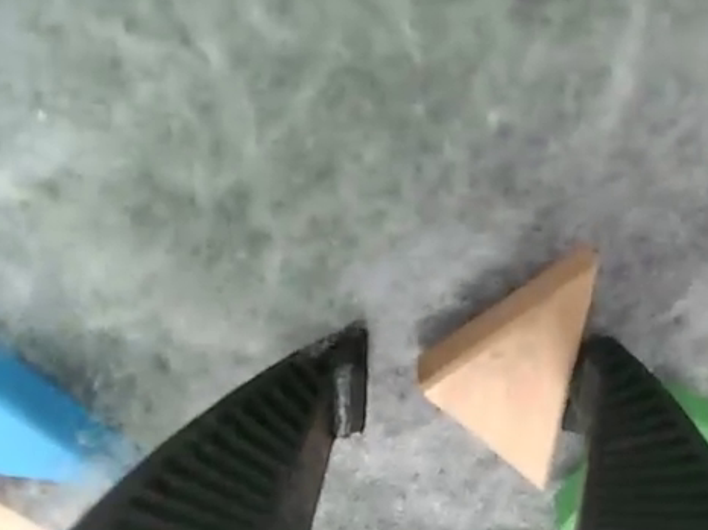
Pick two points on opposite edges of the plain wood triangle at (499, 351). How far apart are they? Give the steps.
Actual size ≈ 2.2 cm
Endpoints: (444, 338), (571, 369)
Size in the image = √((571 - 444)² + (369 - 338)²) = 131 px
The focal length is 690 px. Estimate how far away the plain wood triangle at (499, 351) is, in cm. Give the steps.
Depth = focal length · actual size / size in the image = 690 · 2.2 / 131 = 11.6 cm
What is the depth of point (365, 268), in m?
0.102
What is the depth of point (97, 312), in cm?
10.9
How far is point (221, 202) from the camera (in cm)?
9.7
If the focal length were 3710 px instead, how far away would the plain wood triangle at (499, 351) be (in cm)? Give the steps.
Depth = focal length · actual size / size in the image = 3710 · 2.2 / 131 = 62.3 cm
